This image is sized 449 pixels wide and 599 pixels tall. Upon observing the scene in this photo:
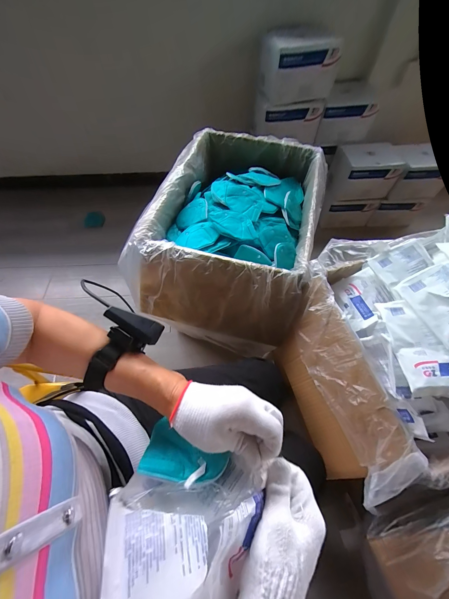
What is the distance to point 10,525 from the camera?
0.16 m

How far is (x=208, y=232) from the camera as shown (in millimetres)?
691

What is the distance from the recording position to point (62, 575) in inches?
6.97

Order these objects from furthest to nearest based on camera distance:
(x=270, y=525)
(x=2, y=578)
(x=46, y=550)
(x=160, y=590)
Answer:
(x=270, y=525) > (x=160, y=590) > (x=46, y=550) > (x=2, y=578)

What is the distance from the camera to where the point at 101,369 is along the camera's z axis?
28.9 centimetres

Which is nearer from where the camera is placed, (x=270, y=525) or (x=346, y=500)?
(x=270, y=525)

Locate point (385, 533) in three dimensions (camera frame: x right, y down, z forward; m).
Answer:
(0.281, 0.408, 0.431)

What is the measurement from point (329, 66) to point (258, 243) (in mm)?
947

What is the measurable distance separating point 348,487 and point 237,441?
2.688 feet

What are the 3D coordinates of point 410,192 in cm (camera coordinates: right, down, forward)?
(99.9, -57.3, 132.8)

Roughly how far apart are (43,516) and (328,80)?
156.4cm

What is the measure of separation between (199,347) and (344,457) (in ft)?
2.38

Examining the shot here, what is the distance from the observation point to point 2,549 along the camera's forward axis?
5.94 inches

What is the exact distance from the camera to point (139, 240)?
0.62m

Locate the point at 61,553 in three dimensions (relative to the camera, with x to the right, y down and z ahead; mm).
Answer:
(-120, 186, 181)

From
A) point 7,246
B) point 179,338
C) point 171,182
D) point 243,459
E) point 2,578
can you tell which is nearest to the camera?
point 2,578

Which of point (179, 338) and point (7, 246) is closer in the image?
point (179, 338)

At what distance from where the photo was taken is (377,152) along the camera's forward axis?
4.107ft

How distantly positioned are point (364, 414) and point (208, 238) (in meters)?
0.54

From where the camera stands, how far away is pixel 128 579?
0.19m

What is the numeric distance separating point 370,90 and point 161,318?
160.8 cm

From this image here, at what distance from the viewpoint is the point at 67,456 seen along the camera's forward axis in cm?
22.6

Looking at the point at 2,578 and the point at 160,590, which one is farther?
the point at 160,590
